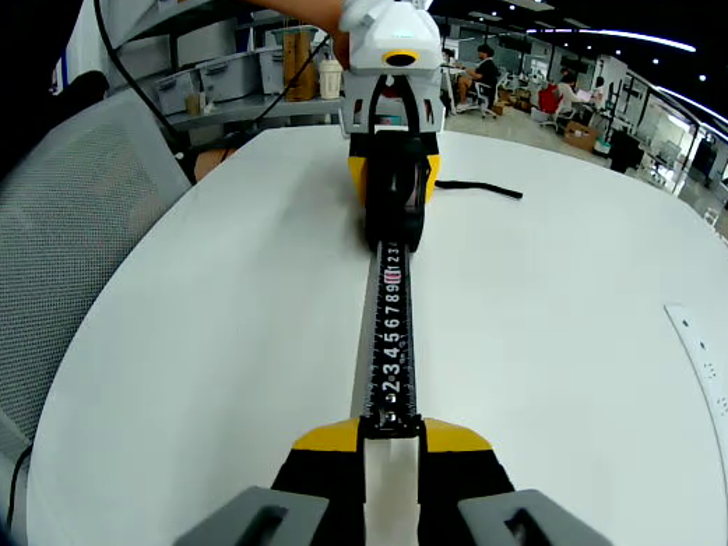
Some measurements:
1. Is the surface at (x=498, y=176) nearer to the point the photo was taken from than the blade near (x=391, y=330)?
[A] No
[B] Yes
A
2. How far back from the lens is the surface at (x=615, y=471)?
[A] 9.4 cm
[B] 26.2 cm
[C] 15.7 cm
A
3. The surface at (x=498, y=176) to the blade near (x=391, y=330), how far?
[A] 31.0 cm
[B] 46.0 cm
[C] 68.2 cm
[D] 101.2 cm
A
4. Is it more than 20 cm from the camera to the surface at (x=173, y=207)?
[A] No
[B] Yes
B
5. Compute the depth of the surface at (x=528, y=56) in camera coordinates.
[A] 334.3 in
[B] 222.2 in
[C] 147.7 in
C
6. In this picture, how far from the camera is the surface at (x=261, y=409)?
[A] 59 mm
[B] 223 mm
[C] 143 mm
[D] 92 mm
C
